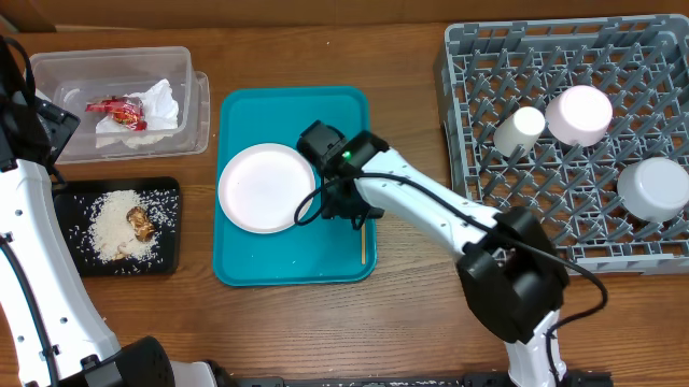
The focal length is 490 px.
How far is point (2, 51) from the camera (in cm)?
46.8
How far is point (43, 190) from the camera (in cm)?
41.7
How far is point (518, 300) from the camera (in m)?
0.488
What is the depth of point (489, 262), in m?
0.467
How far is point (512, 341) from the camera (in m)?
0.507
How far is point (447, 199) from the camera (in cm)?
52.9
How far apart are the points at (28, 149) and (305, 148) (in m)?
0.363
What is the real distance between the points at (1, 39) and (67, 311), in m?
0.281
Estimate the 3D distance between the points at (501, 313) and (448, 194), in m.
0.135
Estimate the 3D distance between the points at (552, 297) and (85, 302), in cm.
44.6
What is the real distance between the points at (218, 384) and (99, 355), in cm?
32.7
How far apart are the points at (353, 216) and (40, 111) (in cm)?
45.0
